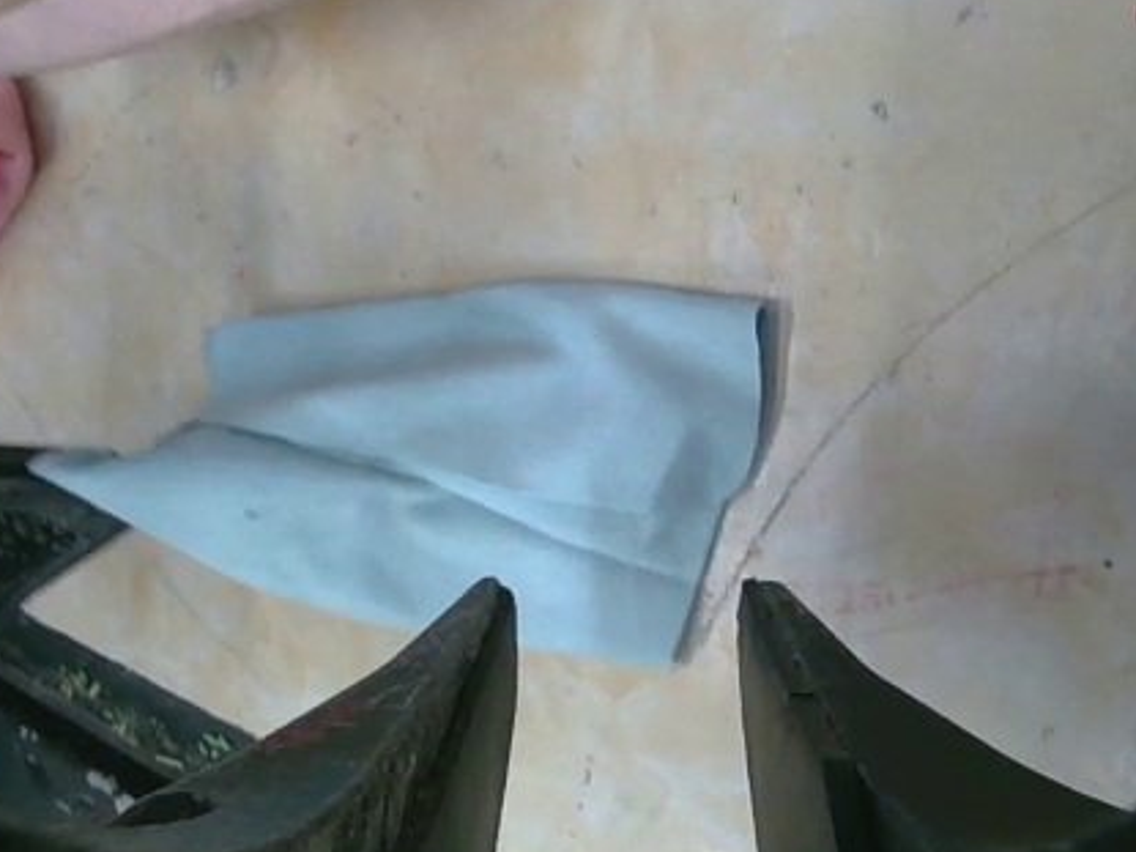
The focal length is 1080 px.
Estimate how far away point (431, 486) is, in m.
0.209
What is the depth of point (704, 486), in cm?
18.3
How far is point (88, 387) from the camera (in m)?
0.301
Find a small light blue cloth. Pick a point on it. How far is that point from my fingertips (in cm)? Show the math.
Where the fingertips would meet: pixel (632, 599), depth ≈ 14.9 cm
Small light blue cloth: pixel (540, 436), depth ≈ 19.5 cm
Forward = object depth − fingertip depth = 19.5 − 14.9 = 4.6 cm
Right of the fingertips ≈ -1.8 cm
Down from the fingertips ≈ -2.3 cm
Total distance = √(forward² + right² + down²) = √(4.6² + (-1.8)² + (-2.3)²) = 5.4 cm
